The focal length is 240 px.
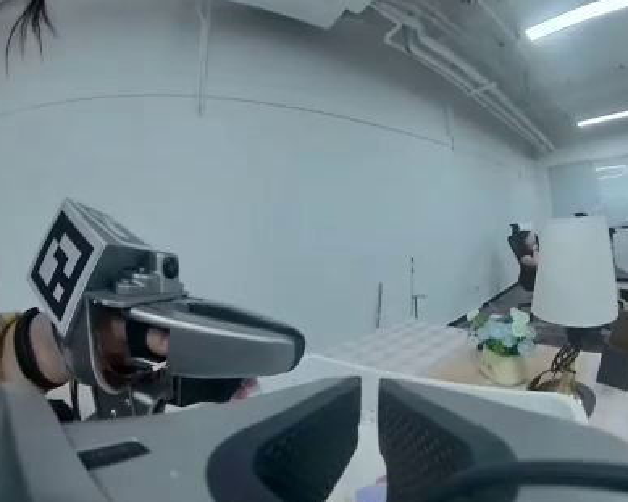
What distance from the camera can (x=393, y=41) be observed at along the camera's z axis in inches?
61.11

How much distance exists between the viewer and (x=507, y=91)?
2.617 metres

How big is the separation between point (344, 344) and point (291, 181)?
112.0 centimetres

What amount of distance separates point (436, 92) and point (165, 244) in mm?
2999

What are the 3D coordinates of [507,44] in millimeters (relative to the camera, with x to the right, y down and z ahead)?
(2331, -2808, 1938)

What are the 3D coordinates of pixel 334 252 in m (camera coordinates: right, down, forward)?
(0.145, 0.011, 1.714)

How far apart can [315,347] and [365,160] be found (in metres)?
1.465

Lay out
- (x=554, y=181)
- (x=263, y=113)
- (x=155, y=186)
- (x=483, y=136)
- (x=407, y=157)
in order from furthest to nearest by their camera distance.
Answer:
(x=554, y=181), (x=483, y=136), (x=407, y=157), (x=263, y=113), (x=155, y=186)

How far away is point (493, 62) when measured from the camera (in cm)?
210.7

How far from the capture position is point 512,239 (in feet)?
7.168

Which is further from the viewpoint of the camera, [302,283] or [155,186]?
[302,283]

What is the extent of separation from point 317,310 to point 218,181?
40.15 inches

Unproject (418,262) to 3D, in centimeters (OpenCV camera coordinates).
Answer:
(94.7, 10.4, 206.0)

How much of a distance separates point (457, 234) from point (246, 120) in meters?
2.280

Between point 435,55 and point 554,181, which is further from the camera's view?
point 554,181

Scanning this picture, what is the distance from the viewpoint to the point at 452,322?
2273 millimetres

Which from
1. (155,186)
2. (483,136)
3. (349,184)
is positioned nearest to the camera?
(155,186)

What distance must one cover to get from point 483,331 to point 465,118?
322.9 cm

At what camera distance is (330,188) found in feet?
5.599

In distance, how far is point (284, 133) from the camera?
62.16 inches

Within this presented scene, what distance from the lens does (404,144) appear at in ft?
6.647

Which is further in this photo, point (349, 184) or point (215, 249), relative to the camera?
point (349, 184)

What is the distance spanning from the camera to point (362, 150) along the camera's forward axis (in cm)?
182.8
